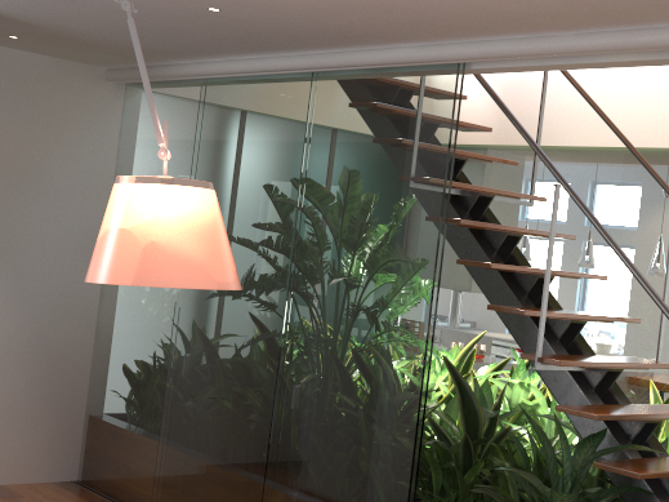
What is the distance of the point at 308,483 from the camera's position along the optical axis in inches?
195

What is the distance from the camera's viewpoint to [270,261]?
17.4 ft

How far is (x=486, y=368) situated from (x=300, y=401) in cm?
215

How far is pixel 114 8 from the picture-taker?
4.53m

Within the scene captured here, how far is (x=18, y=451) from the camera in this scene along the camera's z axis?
20.8 feet

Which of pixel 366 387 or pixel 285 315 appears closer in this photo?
pixel 366 387

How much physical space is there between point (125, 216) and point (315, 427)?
8.60 feet

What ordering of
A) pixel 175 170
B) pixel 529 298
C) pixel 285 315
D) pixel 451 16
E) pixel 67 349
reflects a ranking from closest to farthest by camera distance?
pixel 451 16
pixel 529 298
pixel 285 315
pixel 175 170
pixel 67 349

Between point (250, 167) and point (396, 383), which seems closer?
point (396, 383)

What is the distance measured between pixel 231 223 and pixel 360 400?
1.27m

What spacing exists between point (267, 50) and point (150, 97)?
2573 millimetres

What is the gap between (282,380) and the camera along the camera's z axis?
16.9 feet

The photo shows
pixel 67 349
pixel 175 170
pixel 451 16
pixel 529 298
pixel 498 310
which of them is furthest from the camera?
pixel 67 349

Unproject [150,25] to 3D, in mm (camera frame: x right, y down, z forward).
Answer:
(-780, -955, 4829)

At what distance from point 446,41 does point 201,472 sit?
2470 millimetres

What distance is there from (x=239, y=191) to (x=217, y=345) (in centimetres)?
75

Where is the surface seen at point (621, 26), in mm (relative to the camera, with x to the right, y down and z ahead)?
(949, -741, 3735)

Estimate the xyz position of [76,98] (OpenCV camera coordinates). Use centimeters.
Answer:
(-144, -85, 638)

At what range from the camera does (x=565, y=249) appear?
710 cm

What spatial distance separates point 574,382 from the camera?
14.9 ft

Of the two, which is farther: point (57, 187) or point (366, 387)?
point (57, 187)

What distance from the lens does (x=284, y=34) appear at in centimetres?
466

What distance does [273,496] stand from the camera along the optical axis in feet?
16.8
